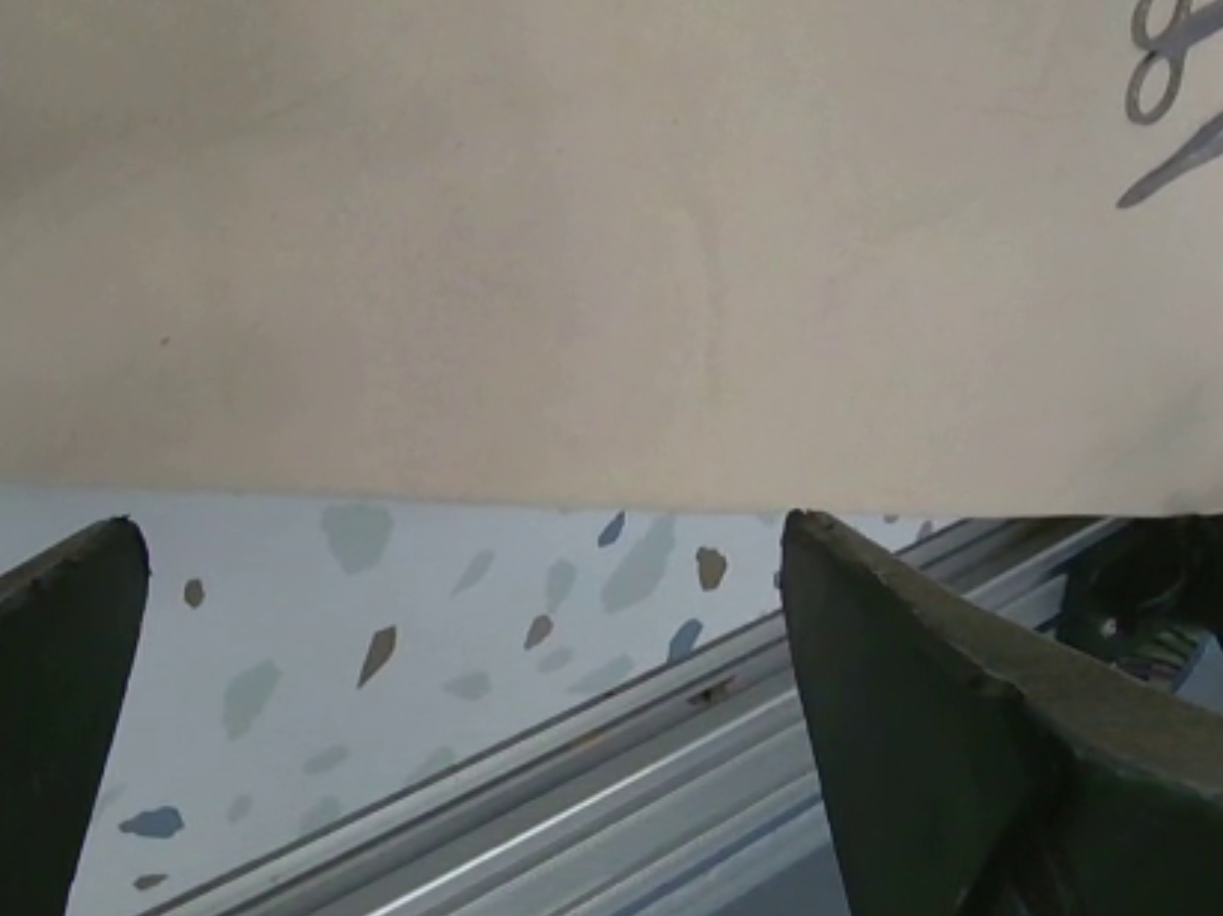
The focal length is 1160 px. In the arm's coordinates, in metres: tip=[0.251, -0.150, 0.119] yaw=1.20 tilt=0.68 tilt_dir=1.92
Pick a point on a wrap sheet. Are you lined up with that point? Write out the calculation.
Wrap sheet: pixel (406, 123)
Going straight down, the gripper lands at: (204, 274)
Offset right in the image: about 0.045 m
Offset up in the image: about 0.024 m
Image right, in the arm's axes = (cos(yaw), sin(yaw)) = (cos(1.20), sin(1.20)) = (0.362, 0.932)
Image up, in the arm's axes = (-sin(yaw), cos(yaw)) = (-0.932, 0.362)
Move = offset right * image right + offset up * image up = 0.045 * (0.362, 0.932) + 0.024 * (-0.932, 0.362) = (-0.006, 0.051) m
New position = tip + move = (0.251, -0.150) + (-0.006, 0.051) = (0.245, -0.099) m
Distance to move = sqrt((-0.006)^2 + 0.051^2) = 0.051 m
Lined up (within 0.02 m)? 0.051 >= 0.02, so no
